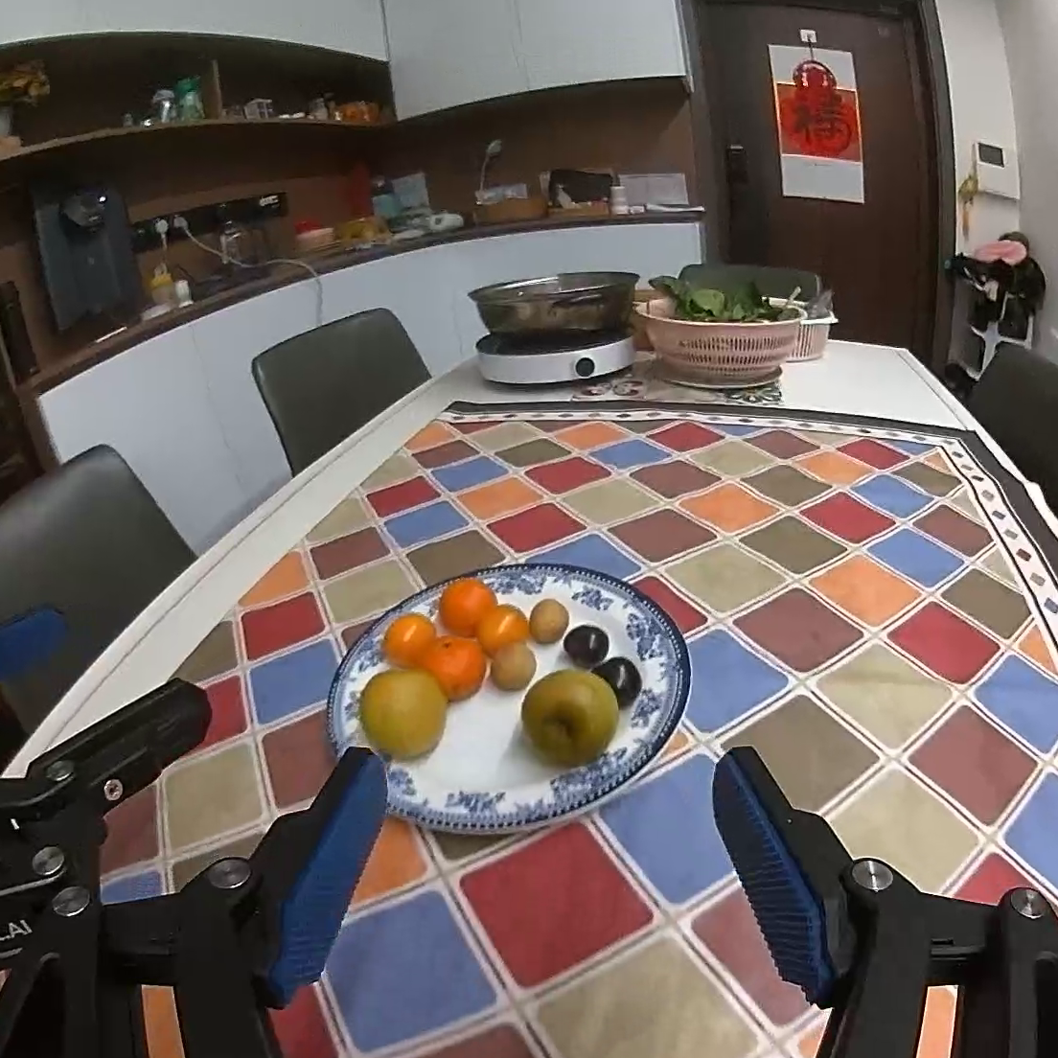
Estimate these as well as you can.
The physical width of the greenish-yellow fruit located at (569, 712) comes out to 1.8 in.
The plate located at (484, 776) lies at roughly 11.7 in from the camera.
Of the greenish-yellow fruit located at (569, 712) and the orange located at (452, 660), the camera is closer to the greenish-yellow fruit.
